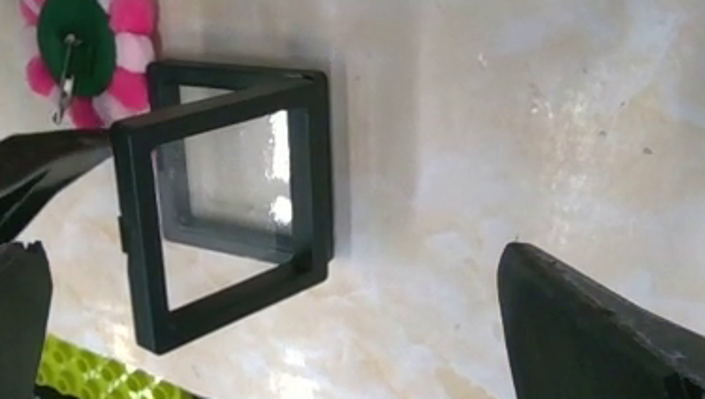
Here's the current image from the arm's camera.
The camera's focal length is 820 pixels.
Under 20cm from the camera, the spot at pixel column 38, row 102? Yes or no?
no
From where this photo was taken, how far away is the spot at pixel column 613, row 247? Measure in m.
about 0.244m
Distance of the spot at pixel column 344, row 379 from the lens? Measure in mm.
about 308mm
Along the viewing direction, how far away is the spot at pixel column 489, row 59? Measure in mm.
about 241mm
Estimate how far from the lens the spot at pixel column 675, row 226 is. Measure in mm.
about 234mm
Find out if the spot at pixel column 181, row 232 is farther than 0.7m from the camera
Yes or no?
no
